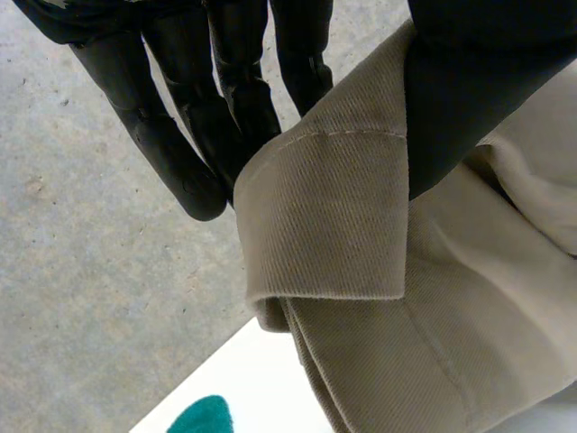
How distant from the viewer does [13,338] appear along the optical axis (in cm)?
54.4

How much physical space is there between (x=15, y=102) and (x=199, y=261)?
374 millimetres

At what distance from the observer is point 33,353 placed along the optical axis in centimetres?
55.5

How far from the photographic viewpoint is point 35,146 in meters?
0.543

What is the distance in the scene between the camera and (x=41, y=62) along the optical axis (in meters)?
0.541

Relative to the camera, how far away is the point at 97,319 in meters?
0.586

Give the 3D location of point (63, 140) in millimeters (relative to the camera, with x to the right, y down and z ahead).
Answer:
(-358, -126, 556)

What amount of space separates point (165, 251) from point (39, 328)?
8.81 inches

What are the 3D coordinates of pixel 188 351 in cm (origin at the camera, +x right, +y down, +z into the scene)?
(-18.4, 24.1, 64.5)

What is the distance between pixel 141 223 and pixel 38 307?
0.201 meters

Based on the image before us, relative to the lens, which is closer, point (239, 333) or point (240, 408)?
point (240, 408)

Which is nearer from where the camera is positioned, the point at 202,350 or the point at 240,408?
the point at 240,408

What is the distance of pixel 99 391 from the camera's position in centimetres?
59.3

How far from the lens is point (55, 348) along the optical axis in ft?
1.855

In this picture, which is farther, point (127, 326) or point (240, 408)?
point (127, 326)

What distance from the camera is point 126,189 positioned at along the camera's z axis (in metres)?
0.595

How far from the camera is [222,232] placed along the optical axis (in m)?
0.658

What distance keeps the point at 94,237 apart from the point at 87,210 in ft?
0.150

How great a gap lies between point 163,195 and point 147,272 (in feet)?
0.452

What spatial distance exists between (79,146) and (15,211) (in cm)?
13.6

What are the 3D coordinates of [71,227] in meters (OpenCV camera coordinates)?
(-0.351, 0.013, 0.566)
